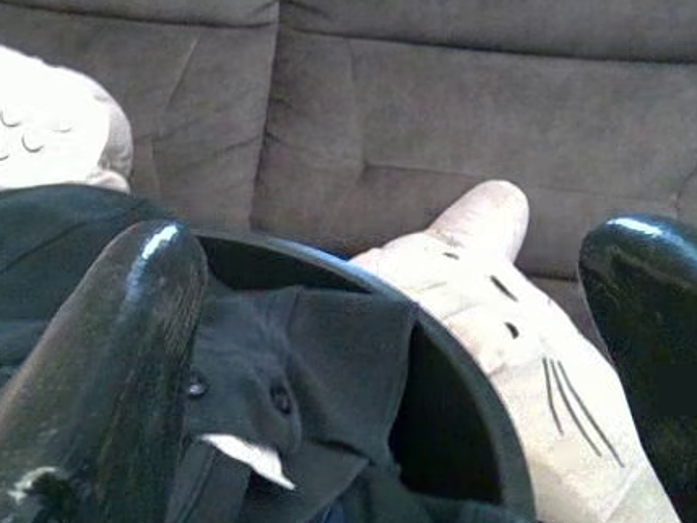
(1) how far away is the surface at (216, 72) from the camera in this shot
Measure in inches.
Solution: 37.5
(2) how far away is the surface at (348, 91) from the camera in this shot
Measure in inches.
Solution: 37.3
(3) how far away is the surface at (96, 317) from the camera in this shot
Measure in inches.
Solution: 2.7
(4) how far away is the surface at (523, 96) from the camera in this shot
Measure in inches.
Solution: 36.7
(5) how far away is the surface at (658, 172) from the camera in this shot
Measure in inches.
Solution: 36.9
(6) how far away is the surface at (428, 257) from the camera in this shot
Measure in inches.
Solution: 28.6
